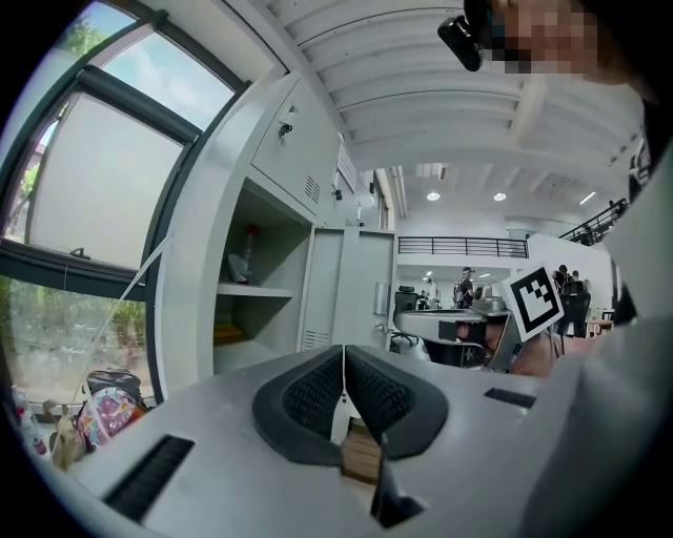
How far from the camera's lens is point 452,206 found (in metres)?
5.189

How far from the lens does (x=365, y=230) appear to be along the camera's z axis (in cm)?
45.2

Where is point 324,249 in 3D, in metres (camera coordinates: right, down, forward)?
(-0.044, -0.057, 0.468)

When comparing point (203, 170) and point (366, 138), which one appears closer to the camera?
point (203, 170)

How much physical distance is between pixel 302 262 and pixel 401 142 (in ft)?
6.000

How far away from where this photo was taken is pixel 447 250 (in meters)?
5.793

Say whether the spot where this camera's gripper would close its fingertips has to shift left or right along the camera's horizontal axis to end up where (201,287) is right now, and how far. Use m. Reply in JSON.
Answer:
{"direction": "left", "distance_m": 0.221}

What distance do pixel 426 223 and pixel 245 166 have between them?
23.450 ft

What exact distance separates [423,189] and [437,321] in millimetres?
6542

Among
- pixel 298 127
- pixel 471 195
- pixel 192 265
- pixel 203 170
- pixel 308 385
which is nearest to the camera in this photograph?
pixel 308 385

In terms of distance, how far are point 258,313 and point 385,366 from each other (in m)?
0.572

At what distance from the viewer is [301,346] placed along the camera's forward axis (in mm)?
430

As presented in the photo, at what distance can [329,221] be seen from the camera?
0.556 m

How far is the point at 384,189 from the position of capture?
5.233 metres

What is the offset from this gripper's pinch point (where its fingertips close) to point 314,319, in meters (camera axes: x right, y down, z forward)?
(-0.078, 0.094, 0.330)

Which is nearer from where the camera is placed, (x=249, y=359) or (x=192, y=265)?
(x=192, y=265)

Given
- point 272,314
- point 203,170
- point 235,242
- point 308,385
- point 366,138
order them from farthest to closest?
point 366,138 → point 235,242 → point 272,314 → point 203,170 → point 308,385

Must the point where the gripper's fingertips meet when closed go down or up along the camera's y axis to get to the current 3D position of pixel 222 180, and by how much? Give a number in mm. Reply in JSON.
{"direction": "up", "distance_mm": 215}

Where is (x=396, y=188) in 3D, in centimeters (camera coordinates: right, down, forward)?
(213.3, -296.9, 534.6)

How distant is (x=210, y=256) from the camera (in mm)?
214

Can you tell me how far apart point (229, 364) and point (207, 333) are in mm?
209

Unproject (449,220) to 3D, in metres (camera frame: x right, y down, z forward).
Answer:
(4.455, -1.965, 5.549)

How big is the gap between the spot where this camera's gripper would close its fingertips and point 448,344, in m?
0.121

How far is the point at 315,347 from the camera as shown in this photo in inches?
16.75

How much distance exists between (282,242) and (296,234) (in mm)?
63

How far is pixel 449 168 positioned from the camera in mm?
3879

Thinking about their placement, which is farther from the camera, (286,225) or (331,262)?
(286,225)
